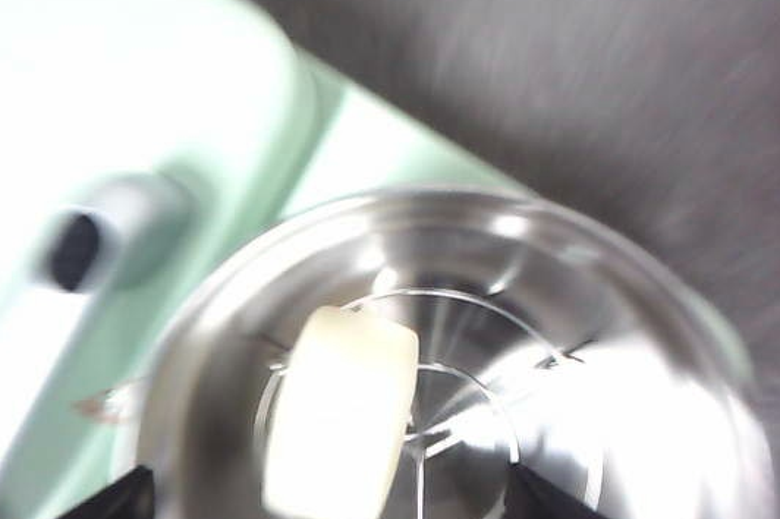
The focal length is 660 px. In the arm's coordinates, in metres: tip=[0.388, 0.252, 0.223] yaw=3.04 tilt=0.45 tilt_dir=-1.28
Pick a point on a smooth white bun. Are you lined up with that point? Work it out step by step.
Smooth white bun: at (339, 420)
Going straight down, the gripper lands at: (366, 446)
Offset right in the picture ≈ -0.008 m
Offset up in the picture ≈ 0.006 m
Picture right, in the arm's axes = (cos(yaw), sin(yaw)) = (cos(3.04), sin(3.04)) = (-0.995, 0.101)
Picture up, in the arm's axes = (-sin(yaw), cos(yaw)) = (-0.101, -0.995)
Move = offset right × picture right + offset up × picture up = -0.008 × (-0.995, 0.101) + 0.006 × (-0.101, -0.995) = (0.007, -0.007) m
New position = tip + move = (0.388, 0.252) + (0.007, -0.007) = (0.395, 0.245) m
Distance to move = √(0.007² + (-0.007)²) = 0.010 m
Lined up (within 0.02 m)? 0.010 < 0.02, so yes
